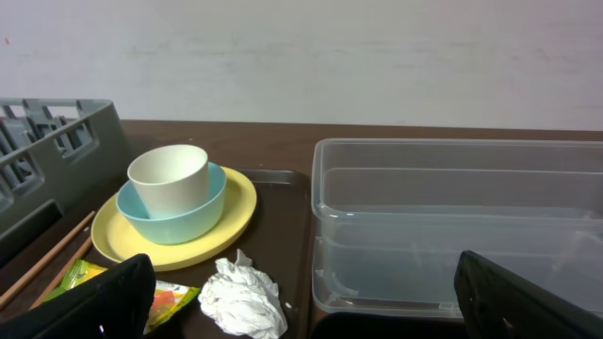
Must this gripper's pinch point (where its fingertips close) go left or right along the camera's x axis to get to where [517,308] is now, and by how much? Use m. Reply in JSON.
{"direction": "right", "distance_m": 0.049}

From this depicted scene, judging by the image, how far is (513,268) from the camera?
219mm

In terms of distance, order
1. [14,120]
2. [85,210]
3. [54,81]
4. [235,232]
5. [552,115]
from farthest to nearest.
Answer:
[54,81], [552,115], [14,120], [85,210], [235,232]

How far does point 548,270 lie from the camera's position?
0.218 m

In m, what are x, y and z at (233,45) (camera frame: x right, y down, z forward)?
(-0.122, -0.227, 0.565)

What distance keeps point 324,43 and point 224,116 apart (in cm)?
24.8

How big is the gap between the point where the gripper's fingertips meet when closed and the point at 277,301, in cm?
17.3

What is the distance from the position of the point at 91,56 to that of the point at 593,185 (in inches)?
32.00

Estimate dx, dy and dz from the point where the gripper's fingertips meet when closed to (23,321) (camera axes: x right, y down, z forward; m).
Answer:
(-0.053, -0.005, -0.036)

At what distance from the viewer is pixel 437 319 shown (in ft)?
0.777

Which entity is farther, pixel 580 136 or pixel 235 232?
pixel 580 136

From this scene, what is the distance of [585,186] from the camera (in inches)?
12.31

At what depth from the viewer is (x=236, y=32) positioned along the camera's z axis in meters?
0.553

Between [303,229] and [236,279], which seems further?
[303,229]

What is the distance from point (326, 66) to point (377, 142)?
30.7 centimetres

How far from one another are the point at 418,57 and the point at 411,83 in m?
0.045

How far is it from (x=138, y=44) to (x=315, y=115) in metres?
0.369

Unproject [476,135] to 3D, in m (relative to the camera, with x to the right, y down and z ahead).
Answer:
(0.323, -0.060, 0.553)

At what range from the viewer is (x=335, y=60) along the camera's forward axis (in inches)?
21.92

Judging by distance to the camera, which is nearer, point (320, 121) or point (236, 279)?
point (236, 279)

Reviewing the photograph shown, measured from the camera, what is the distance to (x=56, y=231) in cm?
34.7

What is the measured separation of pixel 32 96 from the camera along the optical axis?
669 mm

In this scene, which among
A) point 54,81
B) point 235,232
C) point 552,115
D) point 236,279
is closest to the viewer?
point 236,279

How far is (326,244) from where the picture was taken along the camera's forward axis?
0.748 feet

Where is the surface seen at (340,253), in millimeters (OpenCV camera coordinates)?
(31, 64, 230)

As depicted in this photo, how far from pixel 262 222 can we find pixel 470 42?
0.462 m

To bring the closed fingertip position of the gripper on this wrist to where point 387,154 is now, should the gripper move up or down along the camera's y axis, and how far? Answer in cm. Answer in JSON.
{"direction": "up", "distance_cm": 4.8}
